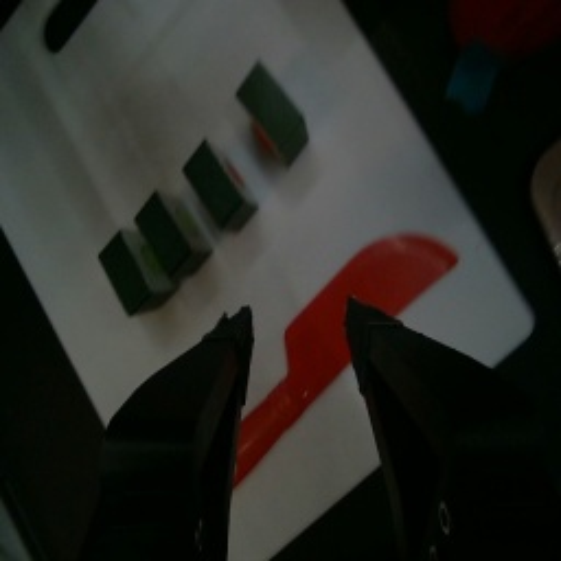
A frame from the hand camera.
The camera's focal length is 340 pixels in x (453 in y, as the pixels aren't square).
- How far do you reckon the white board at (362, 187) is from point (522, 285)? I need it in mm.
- 118 mm
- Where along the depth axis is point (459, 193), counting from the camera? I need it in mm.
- 230 mm
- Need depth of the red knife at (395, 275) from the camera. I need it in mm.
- 235 mm
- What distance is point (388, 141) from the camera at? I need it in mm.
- 233 mm
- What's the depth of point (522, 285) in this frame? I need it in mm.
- 228 mm
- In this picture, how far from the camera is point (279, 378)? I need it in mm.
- 246 mm
